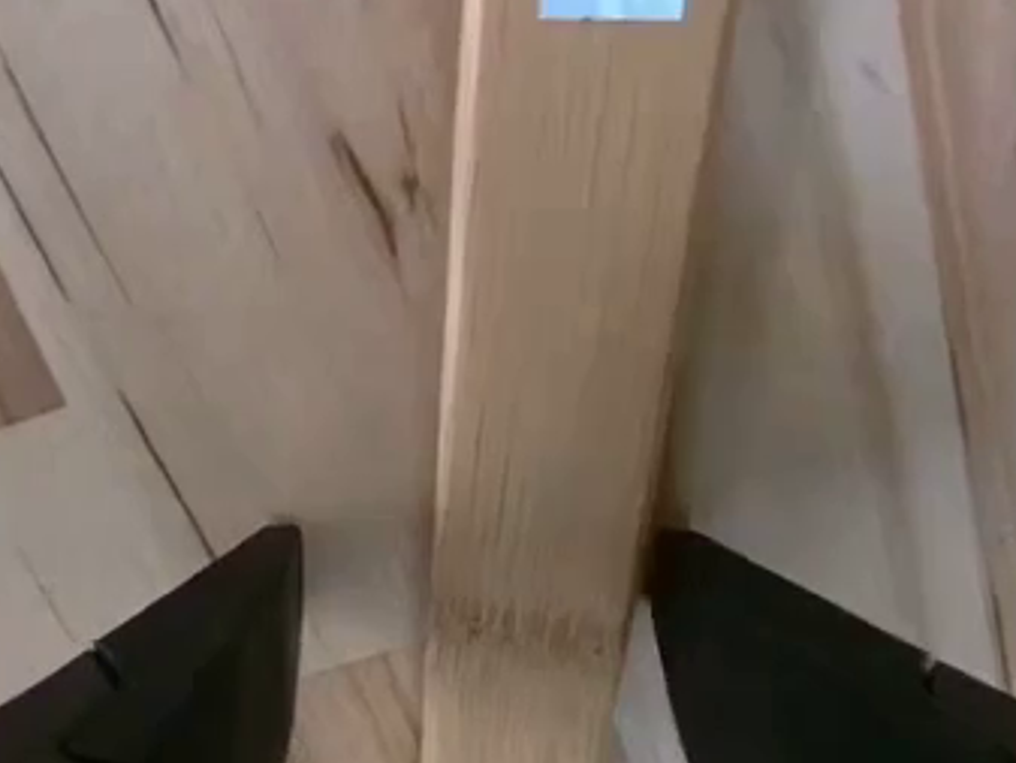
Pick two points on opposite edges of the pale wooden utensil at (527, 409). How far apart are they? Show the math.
True span ≈ 2.1 cm
Edges: (440, 402), (666, 421)
Span in pixels = √((666 - 440)² + (421 - 402)²) = 227 px
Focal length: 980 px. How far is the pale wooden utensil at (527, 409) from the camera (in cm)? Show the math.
Distance = focal length × true span / span in pixels = 980 × 2.1 / 227 = 9.1 cm
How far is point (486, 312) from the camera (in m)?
0.088
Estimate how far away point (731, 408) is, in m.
0.093
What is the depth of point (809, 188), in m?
0.085
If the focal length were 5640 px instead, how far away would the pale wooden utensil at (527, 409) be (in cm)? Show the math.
Distance = focal length × true span / span in pixels = 5640 × 2.1 / 227 = 52.2 cm
